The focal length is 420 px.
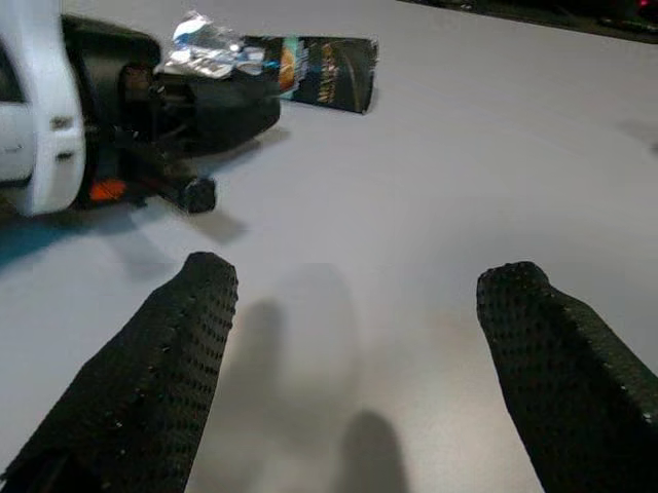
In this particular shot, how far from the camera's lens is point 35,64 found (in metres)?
0.116

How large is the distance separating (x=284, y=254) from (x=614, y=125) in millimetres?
313

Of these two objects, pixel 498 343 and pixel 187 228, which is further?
pixel 187 228

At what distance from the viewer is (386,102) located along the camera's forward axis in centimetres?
28.5

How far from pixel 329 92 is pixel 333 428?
20.0 centimetres

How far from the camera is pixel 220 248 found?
159 mm

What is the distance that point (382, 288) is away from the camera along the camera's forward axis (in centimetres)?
15.8

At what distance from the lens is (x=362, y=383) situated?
0.128 m

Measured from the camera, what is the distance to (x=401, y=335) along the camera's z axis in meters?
0.143

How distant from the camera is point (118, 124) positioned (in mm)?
146

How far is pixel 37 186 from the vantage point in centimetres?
13.1

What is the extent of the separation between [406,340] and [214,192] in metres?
0.083

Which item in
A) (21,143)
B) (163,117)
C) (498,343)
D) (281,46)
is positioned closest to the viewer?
(498,343)

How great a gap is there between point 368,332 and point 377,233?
0.053m

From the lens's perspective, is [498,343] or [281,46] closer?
[498,343]

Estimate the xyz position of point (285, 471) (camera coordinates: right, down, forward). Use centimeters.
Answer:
(-1.0, 5.9, 10.6)

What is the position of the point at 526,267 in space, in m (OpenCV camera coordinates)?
(0.044, 0.005, 0.091)

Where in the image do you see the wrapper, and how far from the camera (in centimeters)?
(307,64), 24.8 centimeters
